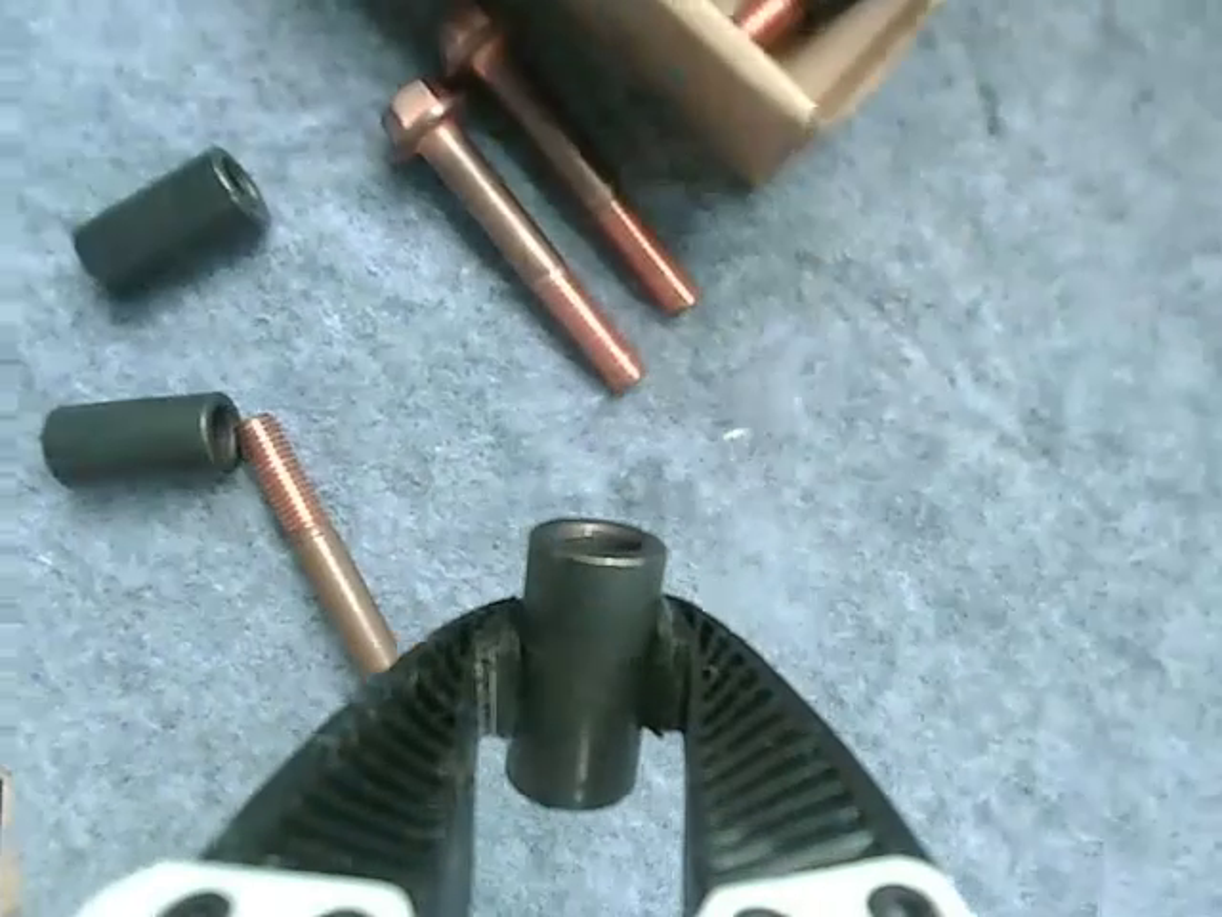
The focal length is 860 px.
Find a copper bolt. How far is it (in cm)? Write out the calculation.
Position in the image: (417, 123)
Edge pixels: (401, 89), (612, 391)
Size in pixels = √((612 − 401)² + (391 − 89)²) = 368 px
Physical size ≈ 7.2 cm
Distance = focal length × physical size ÷ size in pixels = 860 × 7.2 ÷ 368 = 16.8 cm
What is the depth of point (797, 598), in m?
0.195
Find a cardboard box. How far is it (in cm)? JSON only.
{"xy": [757, 106], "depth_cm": 13.9}
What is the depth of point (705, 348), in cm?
18.9
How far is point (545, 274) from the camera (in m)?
0.178
